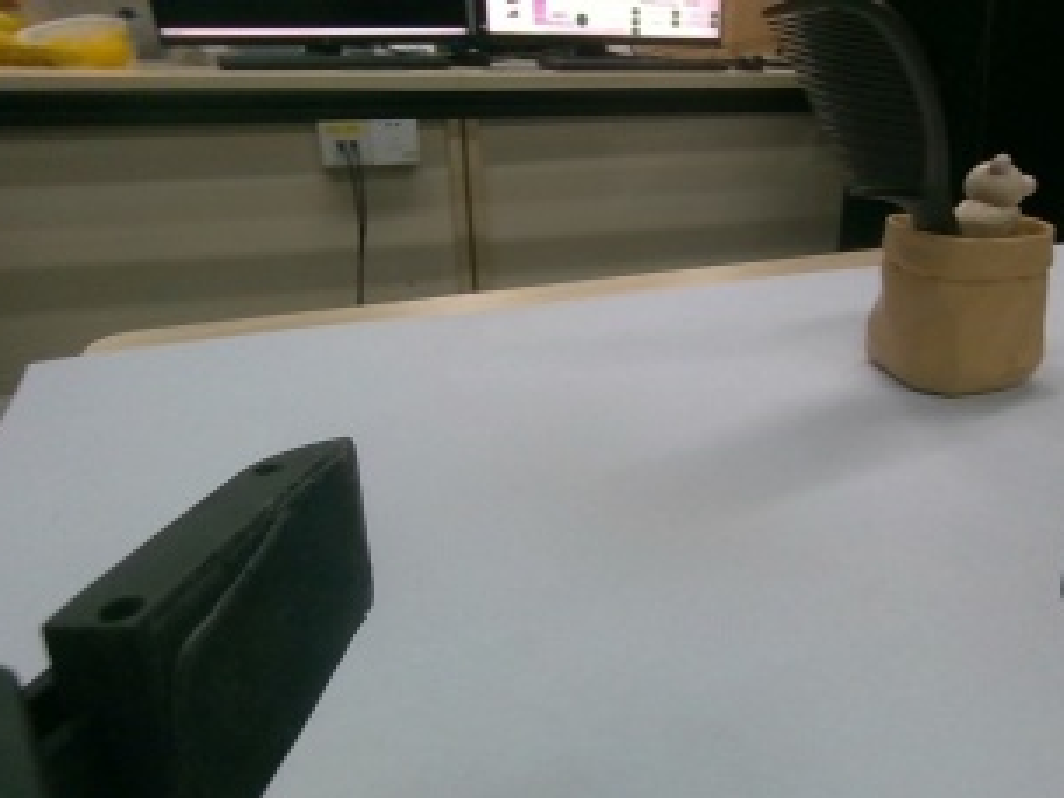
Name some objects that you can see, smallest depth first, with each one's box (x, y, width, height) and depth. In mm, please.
black comb: [763, 0, 196, 234]; 286 mm
brown paper pot: [868, 214, 186, 182]; 347 mm
small beige figurine: [956, 154, 80, 84]; 368 mm
white power outlet: [315, 119, 105, 49]; 1354 mm

